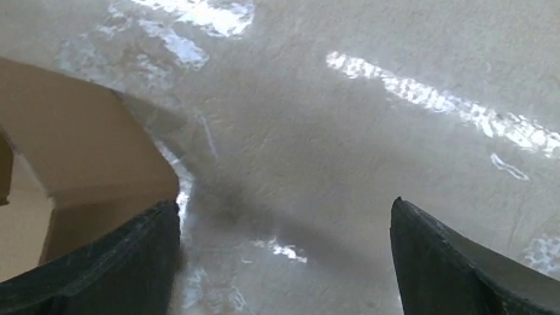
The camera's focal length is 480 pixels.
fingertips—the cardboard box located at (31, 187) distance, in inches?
2.8 inches
